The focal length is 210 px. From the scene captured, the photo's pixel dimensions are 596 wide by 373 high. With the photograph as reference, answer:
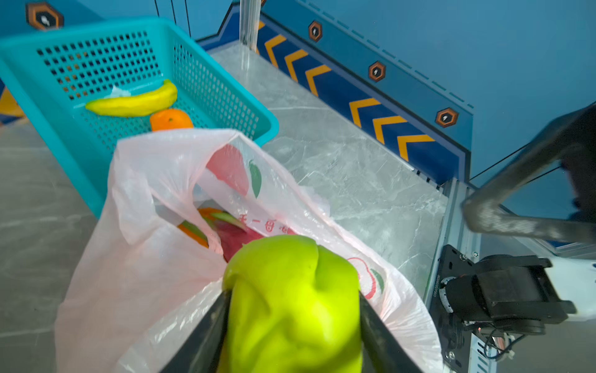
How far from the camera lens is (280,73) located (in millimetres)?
605

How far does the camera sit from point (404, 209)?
0.466 m

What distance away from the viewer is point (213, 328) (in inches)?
2.76

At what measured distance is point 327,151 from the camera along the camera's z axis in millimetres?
497

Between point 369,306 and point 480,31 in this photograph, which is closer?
point 369,306

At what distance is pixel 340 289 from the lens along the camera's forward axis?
0.075 m

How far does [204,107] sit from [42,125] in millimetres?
242

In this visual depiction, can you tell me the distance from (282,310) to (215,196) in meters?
0.187

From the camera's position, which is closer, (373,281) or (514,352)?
(373,281)

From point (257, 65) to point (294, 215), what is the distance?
1.734 feet

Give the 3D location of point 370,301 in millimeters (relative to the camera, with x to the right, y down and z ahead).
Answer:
(87, 121, 229)

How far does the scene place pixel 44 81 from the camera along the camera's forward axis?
1.106 ft

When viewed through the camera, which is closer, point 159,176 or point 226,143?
point 159,176

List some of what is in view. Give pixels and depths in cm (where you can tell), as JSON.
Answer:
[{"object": "banana", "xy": [132, 104], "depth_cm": 38.6}, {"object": "dragon fruit", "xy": [238, 241]}, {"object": "tangerine", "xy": [170, 120], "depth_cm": 36.8}]

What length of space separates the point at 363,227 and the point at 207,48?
24.39 inches

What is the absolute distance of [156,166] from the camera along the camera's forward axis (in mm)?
168

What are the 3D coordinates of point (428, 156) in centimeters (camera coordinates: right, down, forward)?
(38.1, -6.8, 57.6)

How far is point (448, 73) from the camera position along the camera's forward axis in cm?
45.2
